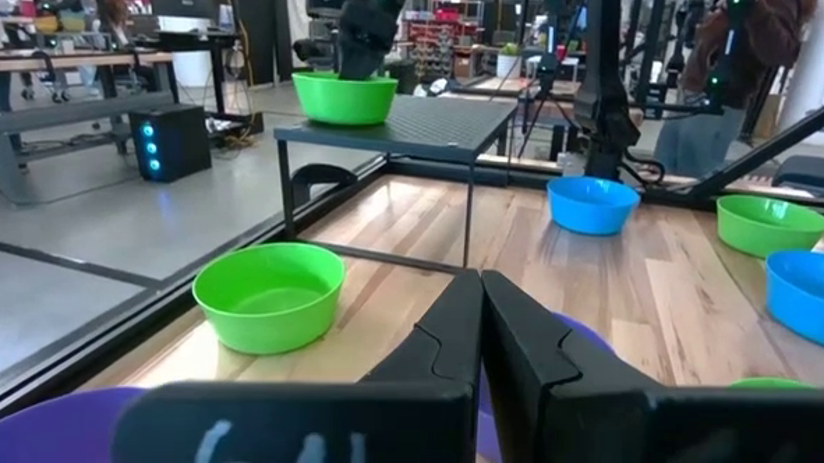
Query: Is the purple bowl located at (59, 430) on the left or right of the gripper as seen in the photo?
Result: Left
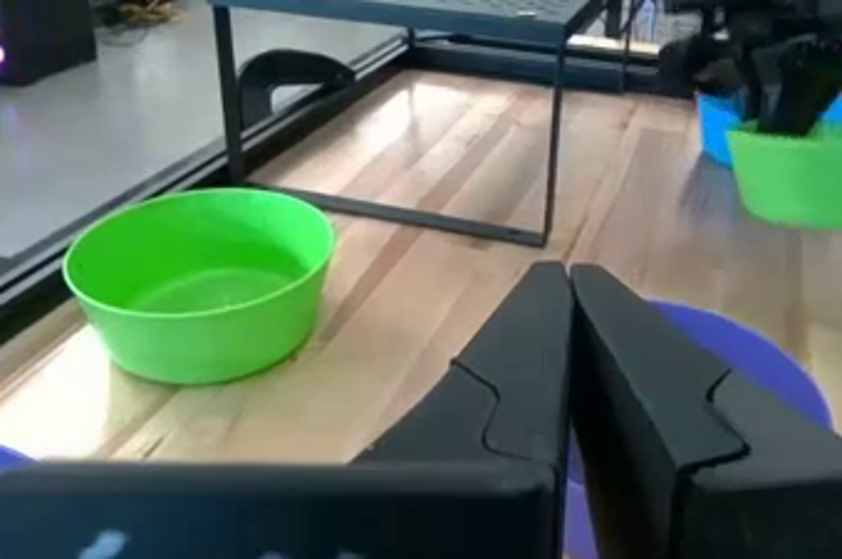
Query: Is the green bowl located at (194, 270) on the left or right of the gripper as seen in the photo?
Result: Left
